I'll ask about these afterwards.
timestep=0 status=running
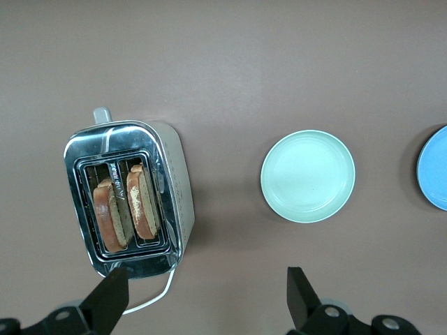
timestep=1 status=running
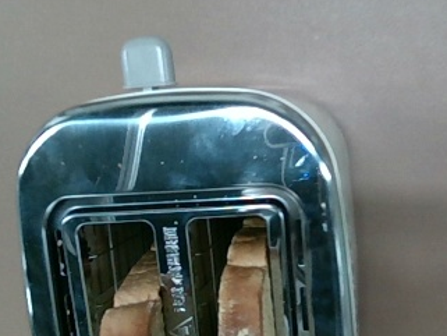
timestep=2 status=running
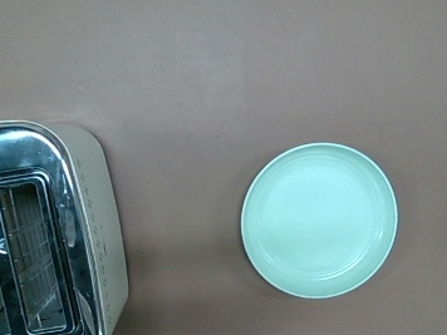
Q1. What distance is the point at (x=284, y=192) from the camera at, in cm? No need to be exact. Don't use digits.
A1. Sixty-two centimetres.

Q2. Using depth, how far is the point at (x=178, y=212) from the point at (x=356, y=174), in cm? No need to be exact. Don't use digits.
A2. Twenty-three centimetres.

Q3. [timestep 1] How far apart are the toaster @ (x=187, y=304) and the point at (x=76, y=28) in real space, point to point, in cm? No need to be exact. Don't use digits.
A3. Twenty-seven centimetres.

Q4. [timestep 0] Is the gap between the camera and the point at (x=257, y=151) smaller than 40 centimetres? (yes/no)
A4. No.

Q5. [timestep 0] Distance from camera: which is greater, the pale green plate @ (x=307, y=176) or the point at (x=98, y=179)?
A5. The pale green plate @ (x=307, y=176).

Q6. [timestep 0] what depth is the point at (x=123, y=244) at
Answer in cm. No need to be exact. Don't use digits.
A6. Forty centimetres.

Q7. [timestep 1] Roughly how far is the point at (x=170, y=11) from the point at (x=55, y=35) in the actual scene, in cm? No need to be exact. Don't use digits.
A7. Nine centimetres.

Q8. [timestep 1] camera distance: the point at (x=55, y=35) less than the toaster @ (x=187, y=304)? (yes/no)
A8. No.

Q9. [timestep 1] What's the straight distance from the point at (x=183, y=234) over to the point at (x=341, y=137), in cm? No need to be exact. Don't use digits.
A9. Eighteen centimetres.

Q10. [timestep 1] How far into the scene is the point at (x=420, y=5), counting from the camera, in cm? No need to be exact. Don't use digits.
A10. Thirty-eight centimetres.

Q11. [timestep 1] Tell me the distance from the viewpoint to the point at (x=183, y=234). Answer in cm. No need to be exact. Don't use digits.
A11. Twenty-five centimetres.

